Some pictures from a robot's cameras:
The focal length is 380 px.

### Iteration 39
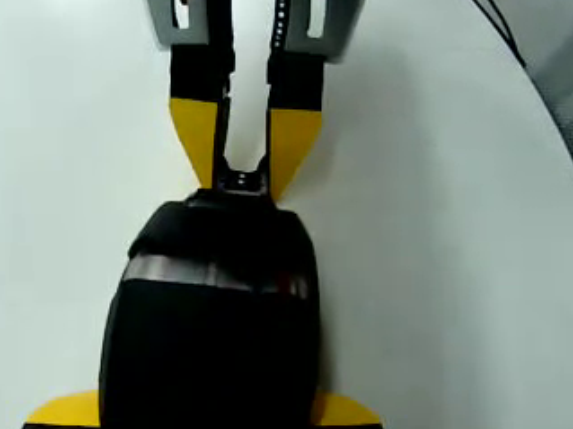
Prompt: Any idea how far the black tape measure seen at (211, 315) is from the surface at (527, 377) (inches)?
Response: 6.4 in.

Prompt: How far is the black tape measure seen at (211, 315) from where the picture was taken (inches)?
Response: 3.2 in.

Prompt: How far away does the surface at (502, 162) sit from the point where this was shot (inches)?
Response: 8.4 in.


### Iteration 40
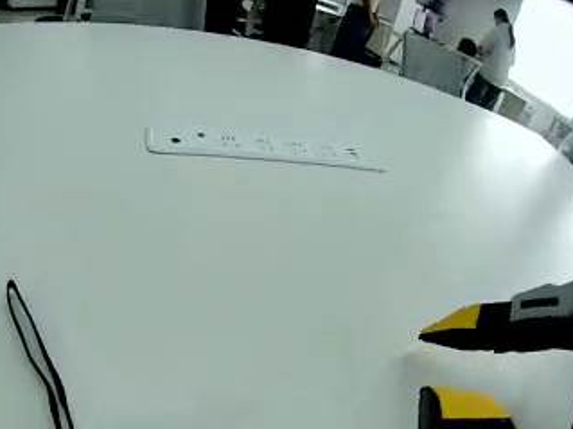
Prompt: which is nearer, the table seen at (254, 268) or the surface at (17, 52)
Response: The table seen at (254, 268).

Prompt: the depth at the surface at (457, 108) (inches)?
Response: 41.0 in.

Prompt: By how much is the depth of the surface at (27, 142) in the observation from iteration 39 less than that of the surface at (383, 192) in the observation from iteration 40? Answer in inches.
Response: 9.6 in.

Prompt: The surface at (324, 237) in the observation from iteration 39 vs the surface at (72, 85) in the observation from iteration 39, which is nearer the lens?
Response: The surface at (324, 237) in the observation from iteration 39.

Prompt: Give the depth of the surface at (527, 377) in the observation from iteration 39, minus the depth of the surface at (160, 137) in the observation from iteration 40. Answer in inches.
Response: -8.9 in.

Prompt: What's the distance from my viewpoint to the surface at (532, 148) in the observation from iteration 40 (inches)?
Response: 42.7 in.

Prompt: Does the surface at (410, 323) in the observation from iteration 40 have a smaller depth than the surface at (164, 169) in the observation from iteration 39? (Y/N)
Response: N.

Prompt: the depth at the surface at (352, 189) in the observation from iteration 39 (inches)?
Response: 7.5 in.

